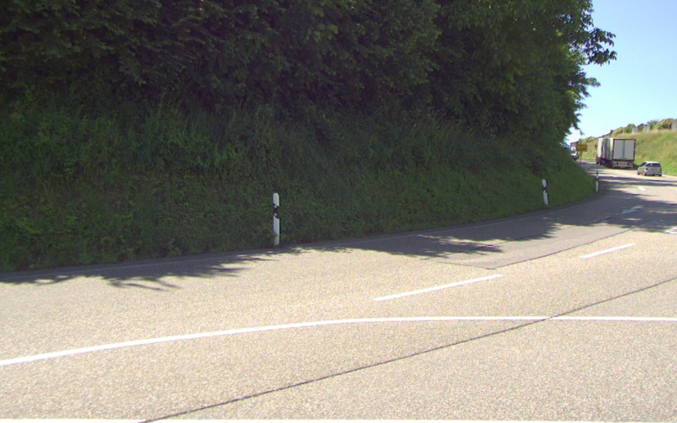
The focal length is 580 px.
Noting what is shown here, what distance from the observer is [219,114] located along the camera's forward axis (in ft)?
46.3

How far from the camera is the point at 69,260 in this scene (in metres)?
9.51

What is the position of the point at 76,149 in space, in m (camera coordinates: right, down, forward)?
(-5.14, -1.16, 10.84)

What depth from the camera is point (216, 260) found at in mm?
9347

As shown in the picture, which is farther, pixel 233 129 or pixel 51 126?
pixel 233 129

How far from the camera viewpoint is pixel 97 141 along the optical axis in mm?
11164

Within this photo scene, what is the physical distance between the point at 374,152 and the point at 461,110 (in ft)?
29.8

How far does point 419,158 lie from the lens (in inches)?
754

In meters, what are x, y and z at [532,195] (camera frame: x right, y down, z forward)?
(7.65, -0.66, 23.80)

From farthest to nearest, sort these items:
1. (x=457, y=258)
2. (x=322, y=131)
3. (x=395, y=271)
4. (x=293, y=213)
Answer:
(x=322, y=131) > (x=293, y=213) > (x=457, y=258) > (x=395, y=271)

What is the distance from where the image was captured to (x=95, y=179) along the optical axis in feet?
36.0

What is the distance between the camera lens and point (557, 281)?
831cm

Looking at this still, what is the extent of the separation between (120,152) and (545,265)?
8.21 metres

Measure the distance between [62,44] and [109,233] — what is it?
3.72 metres

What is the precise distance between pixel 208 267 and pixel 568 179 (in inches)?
1028

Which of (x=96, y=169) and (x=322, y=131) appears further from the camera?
(x=322, y=131)

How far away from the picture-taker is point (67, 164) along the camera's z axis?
34.8 ft

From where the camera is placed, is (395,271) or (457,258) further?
(457,258)

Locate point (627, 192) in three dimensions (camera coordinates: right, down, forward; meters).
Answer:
(13.46, -0.93, 28.41)

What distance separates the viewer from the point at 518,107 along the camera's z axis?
27794 millimetres

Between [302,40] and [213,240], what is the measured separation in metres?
5.85

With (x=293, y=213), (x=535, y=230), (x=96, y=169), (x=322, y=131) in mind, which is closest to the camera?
(x=96, y=169)

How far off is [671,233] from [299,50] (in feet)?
32.9
